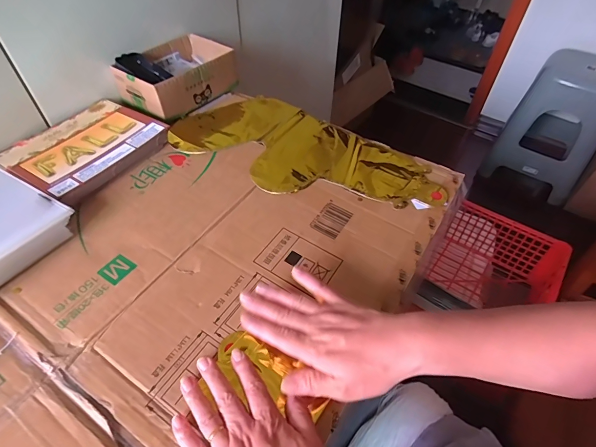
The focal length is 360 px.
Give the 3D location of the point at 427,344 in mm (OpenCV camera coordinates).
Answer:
(111, 104, 305)

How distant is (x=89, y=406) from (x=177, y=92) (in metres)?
0.479

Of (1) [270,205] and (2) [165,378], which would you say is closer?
(2) [165,378]

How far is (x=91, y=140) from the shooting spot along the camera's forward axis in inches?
21.97

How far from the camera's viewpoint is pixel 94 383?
340 millimetres

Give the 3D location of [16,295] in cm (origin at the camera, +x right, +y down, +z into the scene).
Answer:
(-31.7, 8.2, 40.1)

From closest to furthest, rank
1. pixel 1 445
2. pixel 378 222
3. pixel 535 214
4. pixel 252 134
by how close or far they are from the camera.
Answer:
pixel 1 445, pixel 378 222, pixel 252 134, pixel 535 214

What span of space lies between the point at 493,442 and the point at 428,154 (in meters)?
2.039

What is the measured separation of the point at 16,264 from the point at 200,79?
408 millimetres

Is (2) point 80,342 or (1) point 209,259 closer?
(2) point 80,342

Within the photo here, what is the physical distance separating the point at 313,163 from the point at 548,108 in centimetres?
163.8

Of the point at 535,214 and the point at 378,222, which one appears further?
the point at 535,214

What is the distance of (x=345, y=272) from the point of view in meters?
0.431

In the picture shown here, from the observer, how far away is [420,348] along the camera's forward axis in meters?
0.305

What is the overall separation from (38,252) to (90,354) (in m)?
0.161

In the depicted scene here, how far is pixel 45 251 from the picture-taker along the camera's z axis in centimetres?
43.6

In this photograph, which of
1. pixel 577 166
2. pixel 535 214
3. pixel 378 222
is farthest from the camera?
pixel 535 214

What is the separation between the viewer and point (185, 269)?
0.423 meters

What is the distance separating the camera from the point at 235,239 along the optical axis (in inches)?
17.89

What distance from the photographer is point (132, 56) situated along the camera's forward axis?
2.082 feet

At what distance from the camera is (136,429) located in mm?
317

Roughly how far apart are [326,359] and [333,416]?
0.206ft

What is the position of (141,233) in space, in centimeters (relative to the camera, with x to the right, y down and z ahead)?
(-20.2, 1.4, 46.0)
